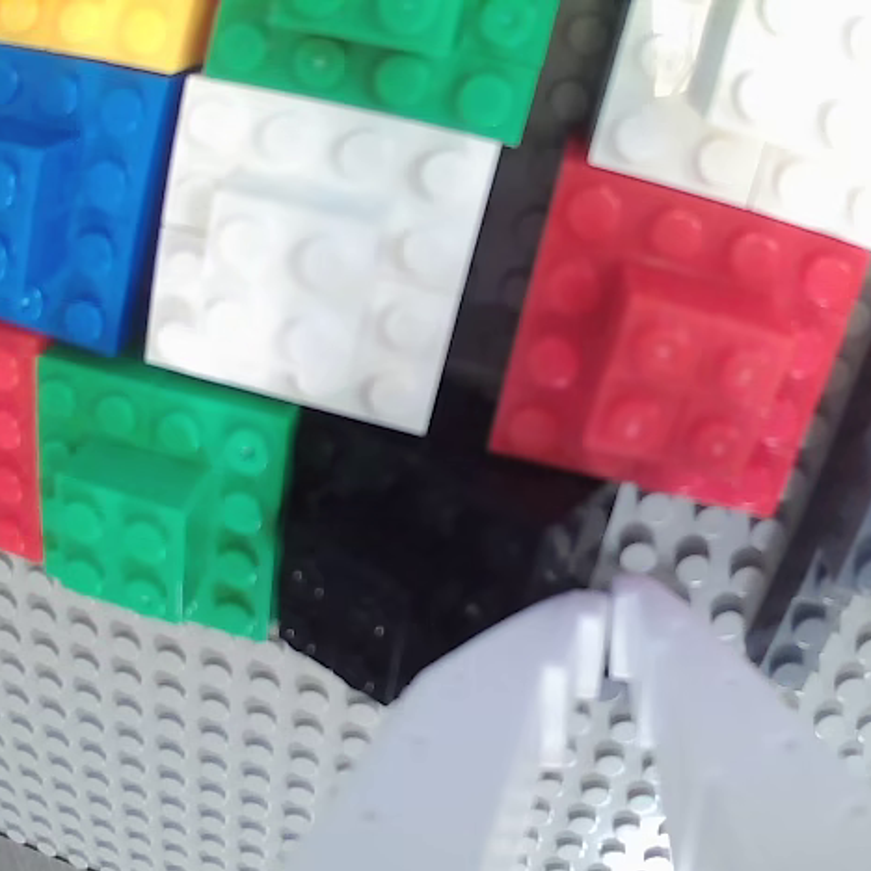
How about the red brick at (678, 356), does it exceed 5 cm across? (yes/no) No
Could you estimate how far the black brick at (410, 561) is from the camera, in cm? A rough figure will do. 11 cm, roughly.
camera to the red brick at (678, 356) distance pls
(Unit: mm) 90 mm, roughly.
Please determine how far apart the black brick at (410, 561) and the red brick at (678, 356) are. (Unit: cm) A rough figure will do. Roughly 4 cm in a straight line.
